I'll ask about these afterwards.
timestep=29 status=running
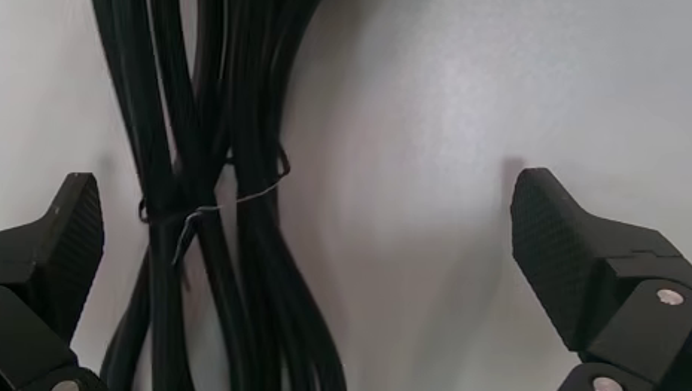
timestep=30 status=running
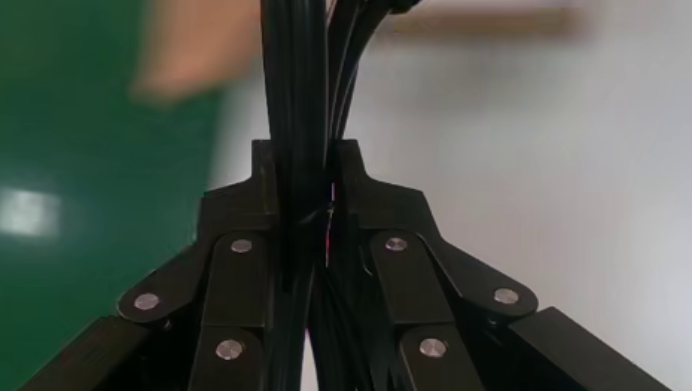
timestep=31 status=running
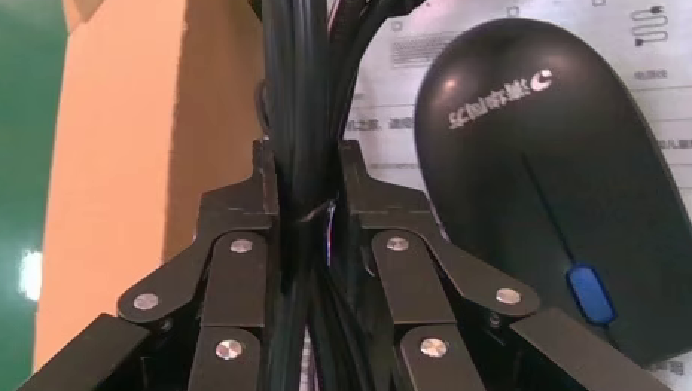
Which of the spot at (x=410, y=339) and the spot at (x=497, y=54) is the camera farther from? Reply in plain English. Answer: The spot at (x=497, y=54) is the more distant one.
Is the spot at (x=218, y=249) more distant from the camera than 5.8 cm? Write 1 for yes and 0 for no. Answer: 1
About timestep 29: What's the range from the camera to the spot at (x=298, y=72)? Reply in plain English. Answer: 15.9 cm, roughly.
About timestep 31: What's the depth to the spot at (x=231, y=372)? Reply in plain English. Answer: About 9.1 cm.
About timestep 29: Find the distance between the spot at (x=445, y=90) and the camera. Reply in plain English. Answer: Roughly 16.2 cm.
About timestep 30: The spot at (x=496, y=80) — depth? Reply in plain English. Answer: Looks like 39.1 cm.
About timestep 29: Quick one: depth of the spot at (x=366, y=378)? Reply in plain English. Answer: Depth: 17.5 cm.
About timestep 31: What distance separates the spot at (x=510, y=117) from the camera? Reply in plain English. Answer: About 19.0 cm from the camera.
